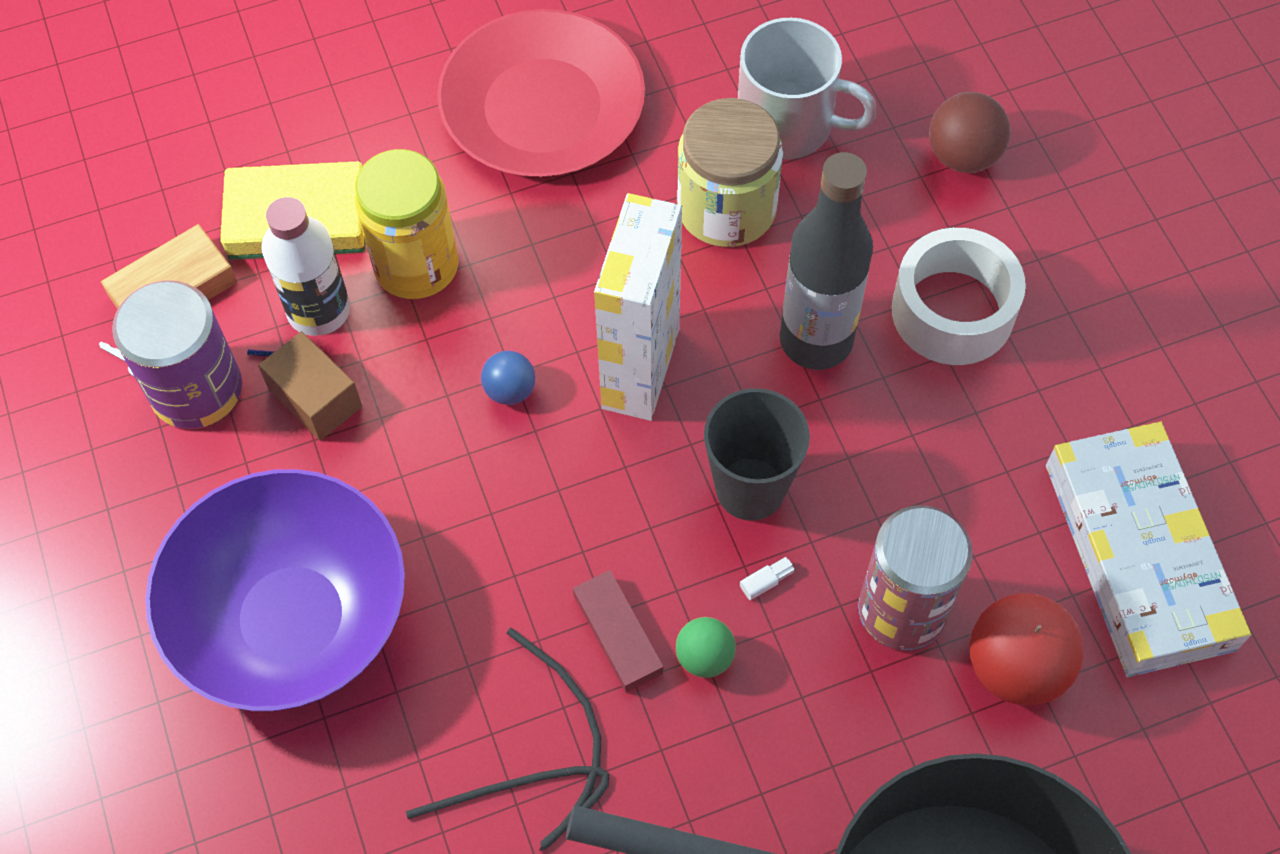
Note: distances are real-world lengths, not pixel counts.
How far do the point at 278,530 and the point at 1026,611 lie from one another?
1.815ft

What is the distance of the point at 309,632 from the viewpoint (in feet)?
4.159

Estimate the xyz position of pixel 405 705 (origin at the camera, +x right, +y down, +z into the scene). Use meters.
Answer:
(-0.171, 0.203, 1.246)

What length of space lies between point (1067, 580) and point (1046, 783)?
0.705 ft

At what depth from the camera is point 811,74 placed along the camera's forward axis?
1.471 metres

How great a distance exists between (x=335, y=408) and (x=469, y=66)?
35.2 centimetres

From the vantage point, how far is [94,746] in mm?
1234

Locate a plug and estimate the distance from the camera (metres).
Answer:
(766, 578), 1.276 metres

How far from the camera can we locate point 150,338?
1260 millimetres

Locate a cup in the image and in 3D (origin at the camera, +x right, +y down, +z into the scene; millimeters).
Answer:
[755, 450], at (89, 18, 1318)

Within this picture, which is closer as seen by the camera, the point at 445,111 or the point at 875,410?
the point at 875,410

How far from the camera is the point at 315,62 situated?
59.50 inches

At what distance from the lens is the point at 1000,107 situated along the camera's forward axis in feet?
4.634

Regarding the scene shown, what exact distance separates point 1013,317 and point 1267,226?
0.854ft

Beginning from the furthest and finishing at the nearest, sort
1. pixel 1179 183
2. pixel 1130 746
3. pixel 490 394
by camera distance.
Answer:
1. pixel 1179 183
2. pixel 490 394
3. pixel 1130 746

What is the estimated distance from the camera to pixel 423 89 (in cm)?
149.7

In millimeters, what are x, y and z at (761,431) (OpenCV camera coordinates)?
(92, 3, 1296)

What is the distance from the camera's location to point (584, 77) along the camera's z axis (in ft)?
4.909

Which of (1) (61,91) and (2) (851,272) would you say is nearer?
(2) (851,272)
